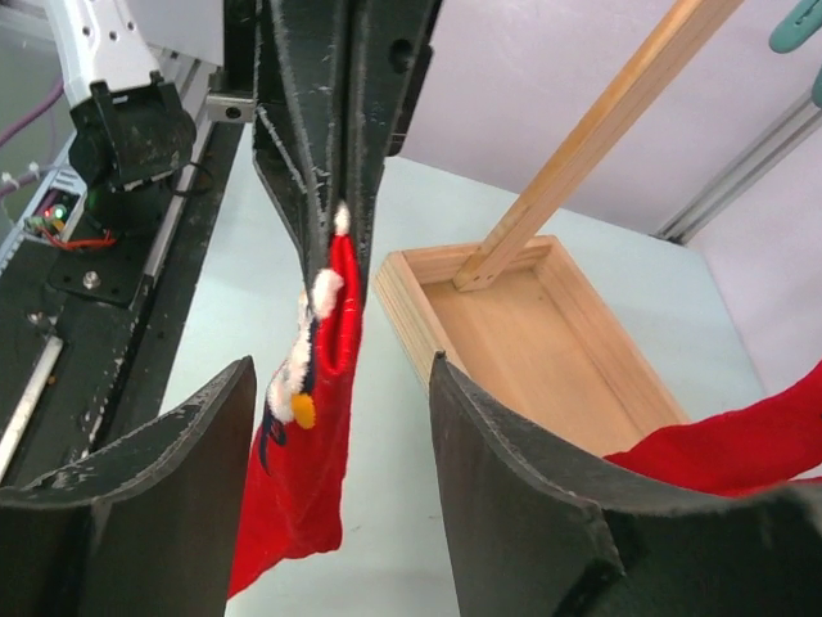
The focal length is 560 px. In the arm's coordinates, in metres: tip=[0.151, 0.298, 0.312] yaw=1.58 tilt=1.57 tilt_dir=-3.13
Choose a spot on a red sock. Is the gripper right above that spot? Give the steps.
Red sock: at (292, 523)
Going straight down, the gripper lands at: (341, 371)
Error right in the image ≈ 0.007 m (measured in the arm's xy plane; from this camera angle, the point appears left of the landing spot)
Error up in the image ≈ -0.016 m
Image right, in the arm's axes = (cos(yaw), sin(yaw)) = (cos(1.58), sin(1.58)) = (-0.009, 1.000)
Image up, in the arm's axes = (-sin(yaw), cos(yaw)) = (-1.000, -0.009)
Move = error right × image right + error up × image up = 0.007 × (-0.009, 1.000) + (-0.016) × (-1.000, -0.009) = (0.016, 0.007) m
Goal = tip + move = (0.151, 0.298) + (0.016, 0.007) = (0.167, 0.305) m
Length of the move = √(0.016² + 0.007²) = 0.017 m
Lined up (within 0.02 m)? 0.017 < 0.02, so yes
